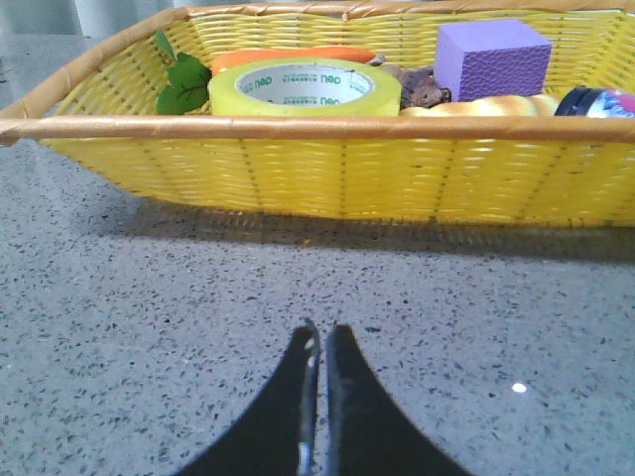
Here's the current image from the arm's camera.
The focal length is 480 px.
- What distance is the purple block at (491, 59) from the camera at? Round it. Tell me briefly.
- The z-distance from the camera to the purple block at (491, 59) is 0.32 meters.
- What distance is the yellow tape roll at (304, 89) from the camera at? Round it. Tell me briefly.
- The z-distance from the camera to the yellow tape roll at (304, 89) is 0.32 meters.
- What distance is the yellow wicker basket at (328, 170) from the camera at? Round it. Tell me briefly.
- The z-distance from the camera to the yellow wicker basket at (328, 170) is 0.22 meters.
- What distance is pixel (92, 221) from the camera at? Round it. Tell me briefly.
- The z-distance from the camera to pixel (92, 221) is 0.27 meters.
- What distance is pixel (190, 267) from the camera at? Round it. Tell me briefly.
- The z-distance from the camera to pixel (190, 267) is 0.23 meters.
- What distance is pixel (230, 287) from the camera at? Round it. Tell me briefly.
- The z-distance from the camera to pixel (230, 287) is 0.22 meters.
